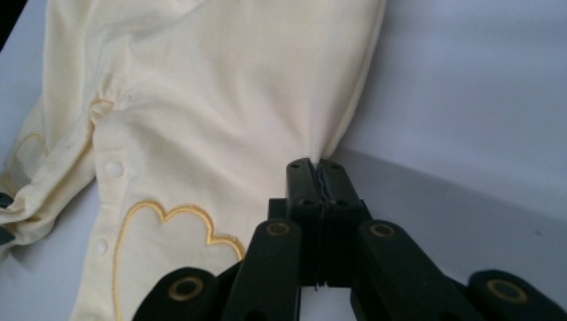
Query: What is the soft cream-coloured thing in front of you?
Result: A piece of clothing
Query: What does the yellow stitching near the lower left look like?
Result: A scalloped, cloud-like outline
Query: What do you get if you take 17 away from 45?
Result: 28
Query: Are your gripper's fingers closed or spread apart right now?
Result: They are closed, pinching the edge of the fabric.
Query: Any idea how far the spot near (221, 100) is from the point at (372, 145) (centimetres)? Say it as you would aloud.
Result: eight centimetres
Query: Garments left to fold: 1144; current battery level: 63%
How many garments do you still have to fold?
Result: There are 1144 garments left to fold.
